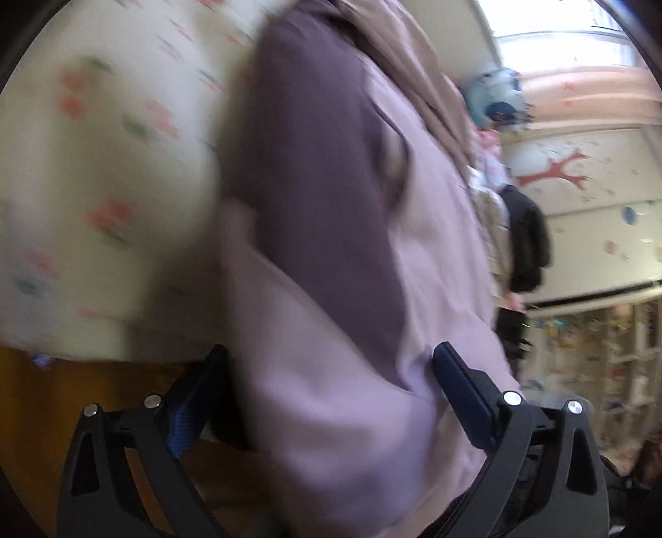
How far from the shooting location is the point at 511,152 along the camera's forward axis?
1.42m

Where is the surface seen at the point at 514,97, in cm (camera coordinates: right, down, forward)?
(103.5, -102.4, 89.4)

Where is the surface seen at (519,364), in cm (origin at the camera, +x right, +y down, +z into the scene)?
(47.7, 21.7, 49.8)

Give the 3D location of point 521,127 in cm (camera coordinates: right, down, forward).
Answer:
(126.9, -100.9, 114.2)

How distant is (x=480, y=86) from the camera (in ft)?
2.99

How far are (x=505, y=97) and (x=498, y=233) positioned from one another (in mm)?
1052

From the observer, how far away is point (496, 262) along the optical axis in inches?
25.74

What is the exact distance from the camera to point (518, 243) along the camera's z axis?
0.60m

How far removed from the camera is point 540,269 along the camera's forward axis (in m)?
0.60

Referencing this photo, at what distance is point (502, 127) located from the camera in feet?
3.91

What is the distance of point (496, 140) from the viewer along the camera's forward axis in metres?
0.96

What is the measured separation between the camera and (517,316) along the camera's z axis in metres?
0.56

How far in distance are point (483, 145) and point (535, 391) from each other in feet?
4.19

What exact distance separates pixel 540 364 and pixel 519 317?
121.4 centimetres

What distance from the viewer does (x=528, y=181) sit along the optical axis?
1.34 m
